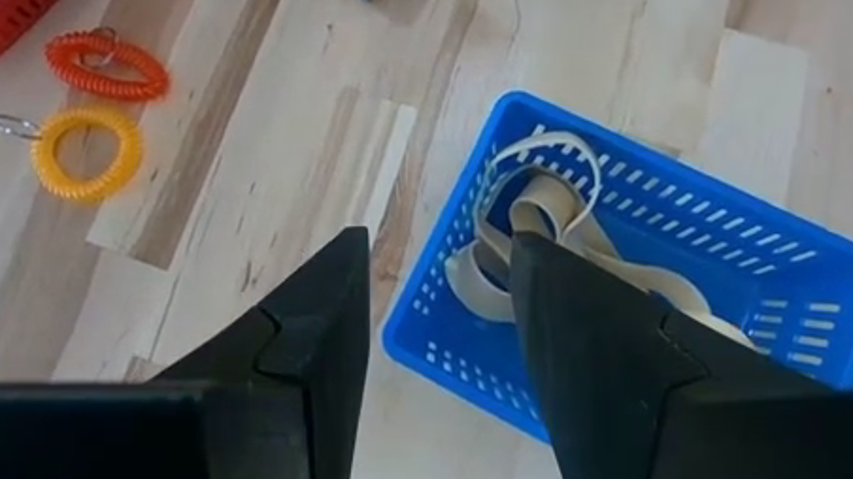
Would shoving the yellow coil seen at [93, 189] rightward bring it closer to the middle of the picture?
[A] no
[B] yes
[B]
If I draw an arrow from the gripper to the yellow coil seen at [93, 189], does it point left or right?
[A] left
[B] right
[A]
Suppose a check flags an error unless the orange coil seen at [66, 53] sits right of the gripper from the camera's view. Would the check pass?
[A] yes
[B] no
[B]
